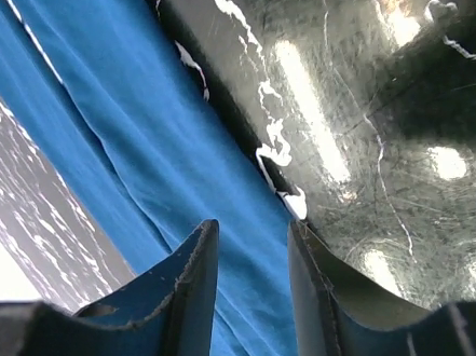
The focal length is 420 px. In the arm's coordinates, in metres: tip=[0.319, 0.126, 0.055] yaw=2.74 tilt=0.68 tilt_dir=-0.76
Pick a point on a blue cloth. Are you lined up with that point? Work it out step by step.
Blue cloth: at (128, 132)
Going straight down, the gripper lands at: (319, 166)
Offset right in the picture ≈ -0.118 m
Offset up in the picture ≈ -0.022 m, after correcting for the viewing angle (in raw pixels, the point is above the landing spot)
Picture right, in the arm's axes = (cos(yaw), sin(yaw)) = (cos(2.74), sin(2.74)) = (-0.920, 0.391)
Picture up, in the arm's axes = (-sin(yaw), cos(yaw)) = (-0.391, -0.920)
Move = offset right * picture right + offset up * picture up = -0.118 * (-0.920, 0.391) + (-0.022) * (-0.391, -0.920) = (0.117, -0.026) m
Goal = tip + move = (0.319, 0.126) + (0.117, -0.026) = (0.436, 0.100) m
Distance to move = sqrt(0.117^2 + (-0.026)^2) = 0.120 m
Lined up (within 0.02 m)? 0.120 >= 0.02, so no
